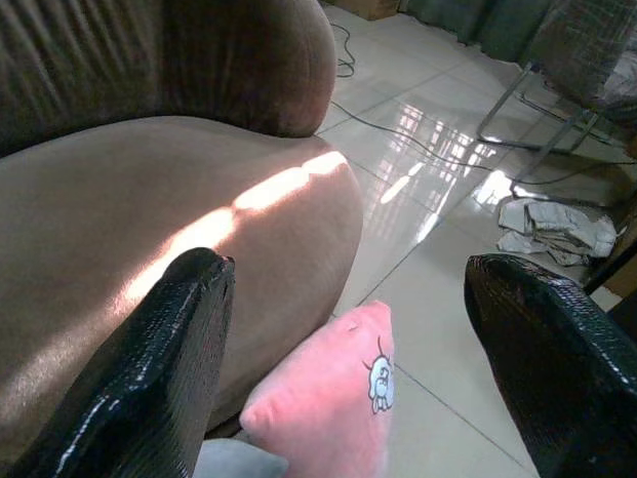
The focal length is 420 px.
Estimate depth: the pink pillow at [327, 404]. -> 0.513 m
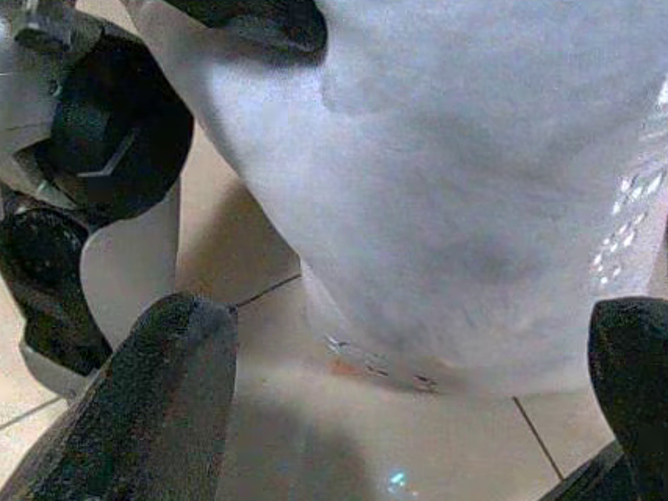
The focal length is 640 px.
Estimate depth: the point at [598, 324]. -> 0.101 m
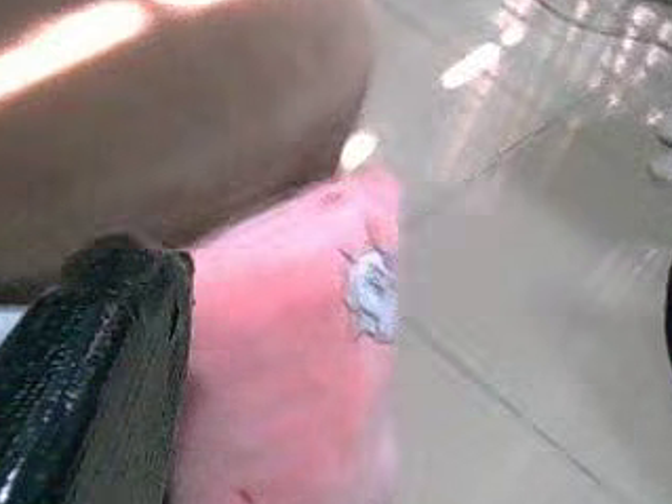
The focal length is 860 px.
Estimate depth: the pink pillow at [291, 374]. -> 0.688 m
